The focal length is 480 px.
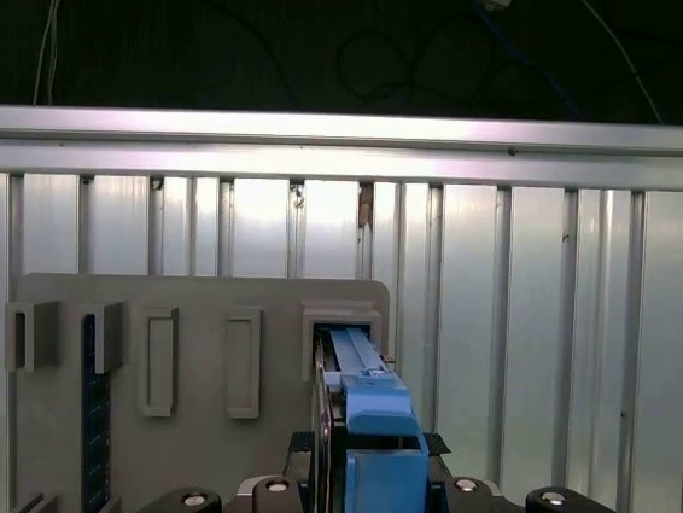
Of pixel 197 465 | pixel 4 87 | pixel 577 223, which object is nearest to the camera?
pixel 197 465

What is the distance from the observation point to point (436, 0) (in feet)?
3.66

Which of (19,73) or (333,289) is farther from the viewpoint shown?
(19,73)

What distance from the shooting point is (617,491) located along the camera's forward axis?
0.935 ft

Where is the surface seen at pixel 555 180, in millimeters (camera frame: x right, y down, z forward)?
(124, -44, 281)

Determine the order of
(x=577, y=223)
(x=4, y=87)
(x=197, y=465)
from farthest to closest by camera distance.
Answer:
(x=4, y=87), (x=577, y=223), (x=197, y=465)

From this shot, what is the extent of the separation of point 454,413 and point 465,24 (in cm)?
107.3

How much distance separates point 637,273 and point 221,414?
256mm

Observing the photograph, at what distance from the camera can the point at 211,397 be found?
0.861 feet

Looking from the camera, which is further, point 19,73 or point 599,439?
point 19,73

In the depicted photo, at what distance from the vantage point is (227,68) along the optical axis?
1.10 meters

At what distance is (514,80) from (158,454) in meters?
1.13

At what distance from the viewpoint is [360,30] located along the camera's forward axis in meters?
1.11

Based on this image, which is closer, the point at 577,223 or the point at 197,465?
the point at 197,465

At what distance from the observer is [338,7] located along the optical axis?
3.636 feet

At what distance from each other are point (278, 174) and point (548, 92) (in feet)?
3.48

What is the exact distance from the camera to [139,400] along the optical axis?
254 mm

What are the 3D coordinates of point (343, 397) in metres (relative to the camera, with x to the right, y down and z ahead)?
(0.000, 0.040, 0.133)

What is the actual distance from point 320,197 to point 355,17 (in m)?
0.98

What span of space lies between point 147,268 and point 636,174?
28.9 centimetres

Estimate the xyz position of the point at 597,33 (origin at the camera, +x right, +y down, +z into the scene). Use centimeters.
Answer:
(60.1, -52.4, 113.6)

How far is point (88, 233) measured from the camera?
0.27 meters

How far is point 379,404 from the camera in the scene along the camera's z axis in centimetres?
12.1
